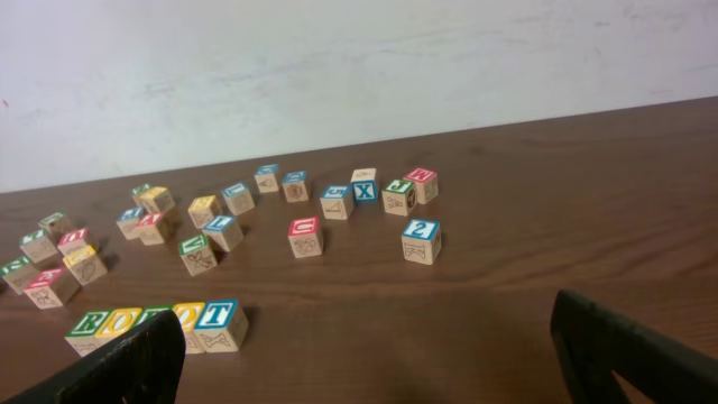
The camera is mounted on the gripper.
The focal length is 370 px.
Q1. How far ahead of your fingertips is the red-edged block @ column 305, row 226, counting only the way the gripper faces?
A1. Something like 26.7 cm.

Q2. Please report the distance between the fingertips and the wooden block @ column 422, row 231.
A2. approx 25.6 cm

Q3. The red-edged block @ column 305, row 226, left of the hand or right of it?
A3. Easy: left.

